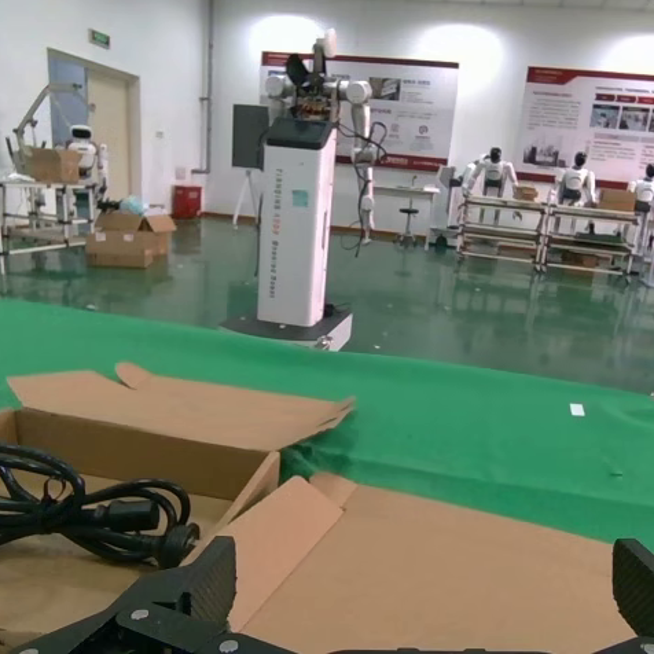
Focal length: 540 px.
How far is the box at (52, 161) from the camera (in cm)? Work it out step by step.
Actual size ≈ 28.9 cm
Edge pixels: (51, 181), (53, 148)
Size in pixels = √((53 − 51)² + (181 − 148)²) = 33 px
Distance from the camera = focal length × actual size / size in pixels = 540 × 28.9 / 33 = 472.9 cm
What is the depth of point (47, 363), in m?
0.716
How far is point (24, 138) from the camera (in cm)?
502.5
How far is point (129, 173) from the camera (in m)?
6.301
